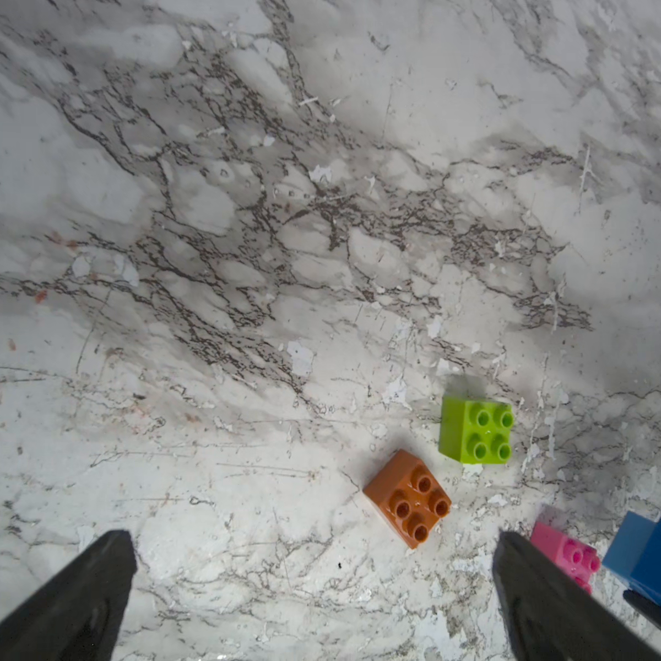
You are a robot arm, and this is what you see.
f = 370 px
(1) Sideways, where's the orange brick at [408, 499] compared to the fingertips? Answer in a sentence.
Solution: The TCP must translate sideways to align with the orange brick at [408, 499], by 5.1 cm right.
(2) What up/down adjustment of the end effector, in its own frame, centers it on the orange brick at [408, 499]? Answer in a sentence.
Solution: The up/down move of the end effector in its own frame that lines it up with the orange brick at [408, 499] is 6.5 cm down.
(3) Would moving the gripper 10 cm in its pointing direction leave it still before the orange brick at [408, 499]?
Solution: nope
